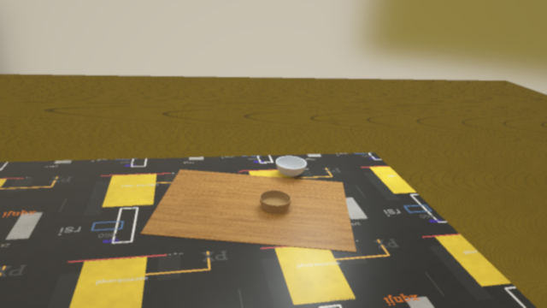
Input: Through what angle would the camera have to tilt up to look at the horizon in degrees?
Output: 23°
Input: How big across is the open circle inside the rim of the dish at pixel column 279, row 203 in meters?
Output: 0.08 meters
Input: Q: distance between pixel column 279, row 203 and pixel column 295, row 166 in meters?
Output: 0.23 meters
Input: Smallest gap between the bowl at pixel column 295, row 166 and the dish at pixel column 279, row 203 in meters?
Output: 0.12 meters
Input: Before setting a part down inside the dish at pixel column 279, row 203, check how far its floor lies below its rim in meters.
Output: 0.02 meters
